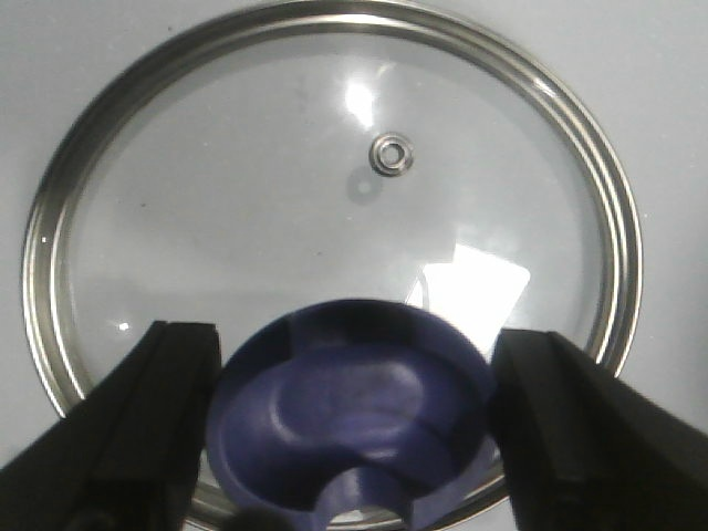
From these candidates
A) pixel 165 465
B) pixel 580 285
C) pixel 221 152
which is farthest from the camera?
pixel 580 285

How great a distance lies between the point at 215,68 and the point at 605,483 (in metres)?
0.125

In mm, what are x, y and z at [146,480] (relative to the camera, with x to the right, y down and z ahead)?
(-27, 31, 72)

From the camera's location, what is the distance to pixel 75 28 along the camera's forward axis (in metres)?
0.137

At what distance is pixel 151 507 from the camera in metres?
0.073

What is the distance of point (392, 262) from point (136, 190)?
76 mm

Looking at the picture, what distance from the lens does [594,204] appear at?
0.162m

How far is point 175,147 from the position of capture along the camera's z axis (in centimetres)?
14.8

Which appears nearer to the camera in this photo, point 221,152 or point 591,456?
point 591,456

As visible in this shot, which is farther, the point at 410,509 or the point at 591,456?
the point at 410,509

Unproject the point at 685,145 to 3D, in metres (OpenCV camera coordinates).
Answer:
(0.096, -0.028, 0.159)

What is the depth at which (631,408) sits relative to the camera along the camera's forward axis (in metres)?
0.081

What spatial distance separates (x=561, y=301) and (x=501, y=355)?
0.077 meters

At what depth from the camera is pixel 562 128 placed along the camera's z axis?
0.499 ft

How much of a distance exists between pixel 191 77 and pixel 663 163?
135mm

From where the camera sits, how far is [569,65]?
0.487 ft

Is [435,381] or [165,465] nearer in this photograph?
[165,465]

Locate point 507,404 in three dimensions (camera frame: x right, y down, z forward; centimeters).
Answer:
(2.8, 3.0, 10.1)

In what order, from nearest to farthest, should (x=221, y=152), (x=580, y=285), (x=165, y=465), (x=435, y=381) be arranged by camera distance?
1. (x=165, y=465)
2. (x=435, y=381)
3. (x=221, y=152)
4. (x=580, y=285)

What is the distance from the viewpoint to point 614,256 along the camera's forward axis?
6.40 inches

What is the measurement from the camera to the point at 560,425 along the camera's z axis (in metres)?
0.085

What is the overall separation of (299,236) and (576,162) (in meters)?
0.083

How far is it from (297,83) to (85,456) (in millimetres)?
102
